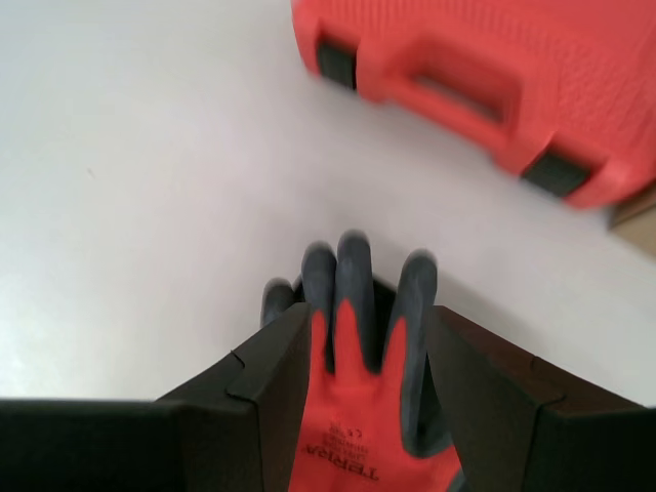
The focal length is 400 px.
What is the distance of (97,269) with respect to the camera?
320 mm

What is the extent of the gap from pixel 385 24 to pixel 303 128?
101mm

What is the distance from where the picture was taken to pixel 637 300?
28.2 centimetres

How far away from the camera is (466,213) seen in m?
0.31

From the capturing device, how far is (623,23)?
0.26m

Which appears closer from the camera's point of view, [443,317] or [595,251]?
[443,317]

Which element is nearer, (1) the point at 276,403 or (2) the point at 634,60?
(1) the point at 276,403

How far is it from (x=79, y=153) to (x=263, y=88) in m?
0.17

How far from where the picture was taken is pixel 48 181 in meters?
0.34

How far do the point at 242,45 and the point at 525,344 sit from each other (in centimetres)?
34.3

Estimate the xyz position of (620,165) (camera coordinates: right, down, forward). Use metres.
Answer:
(0.173, -0.050, 0.238)

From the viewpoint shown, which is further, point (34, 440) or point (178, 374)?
point (178, 374)

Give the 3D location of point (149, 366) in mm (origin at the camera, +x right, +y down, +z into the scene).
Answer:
(-142, 90, 302)

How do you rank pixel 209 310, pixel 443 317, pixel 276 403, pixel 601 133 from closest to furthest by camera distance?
pixel 276 403, pixel 443 317, pixel 601 133, pixel 209 310

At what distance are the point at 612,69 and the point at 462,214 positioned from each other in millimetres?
130

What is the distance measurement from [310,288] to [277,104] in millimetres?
194

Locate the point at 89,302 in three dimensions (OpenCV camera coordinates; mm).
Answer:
(-195, 43, 315)

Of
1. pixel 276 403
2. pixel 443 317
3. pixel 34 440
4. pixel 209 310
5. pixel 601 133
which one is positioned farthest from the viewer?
pixel 209 310

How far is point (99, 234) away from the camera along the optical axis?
1.072ft

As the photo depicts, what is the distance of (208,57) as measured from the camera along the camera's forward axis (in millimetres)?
357

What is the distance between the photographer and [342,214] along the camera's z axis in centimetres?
31.4

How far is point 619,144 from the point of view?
24.0 centimetres

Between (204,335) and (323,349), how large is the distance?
0.422 feet
